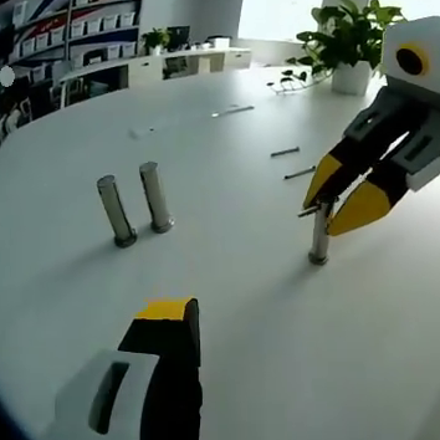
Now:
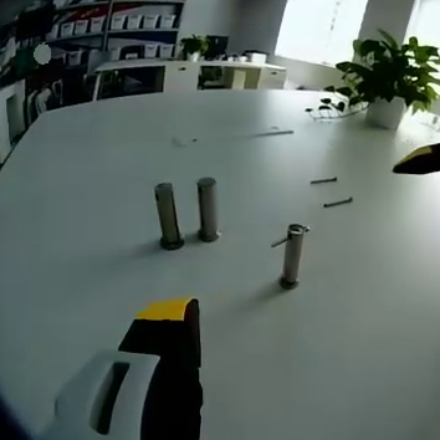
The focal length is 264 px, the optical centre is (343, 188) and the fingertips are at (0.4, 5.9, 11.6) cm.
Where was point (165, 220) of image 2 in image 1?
[112, 214]
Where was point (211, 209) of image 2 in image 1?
[159, 196]
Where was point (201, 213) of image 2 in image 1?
[149, 202]
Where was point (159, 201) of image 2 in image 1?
[103, 196]
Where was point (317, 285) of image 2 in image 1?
[281, 265]
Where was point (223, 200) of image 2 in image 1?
[169, 185]
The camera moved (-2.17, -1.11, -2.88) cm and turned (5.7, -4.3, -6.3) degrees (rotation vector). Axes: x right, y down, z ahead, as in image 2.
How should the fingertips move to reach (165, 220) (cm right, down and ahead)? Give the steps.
In image 1: (112, 214)
Lens distortion: too large to triangulate
Estimated depth ≈ 20.7 cm
Right of the camera ≈ -16.8 cm
Down from the camera ≈ 3.0 cm
Offset = (right, down, depth) - fingertips = (-16.8, 3.0, 20.7) - (0.4, 5.9, 11.6) = (-17.2, -2.9, 9.1) cm
Between the fingers? no
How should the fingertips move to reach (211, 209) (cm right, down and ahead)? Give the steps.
In image 1: (159, 196)
Lens distortion: too large to triangulate
Estimated depth ≈ 23.7 cm
Right of the camera ≈ -13.0 cm
Down from the camera ≈ 2.1 cm
Offset = (right, down, depth) - fingertips = (-13.0, 2.1, 23.7) - (0.4, 5.9, 11.6) = (-13.4, -3.8, 12.1) cm
Between the fingers? no
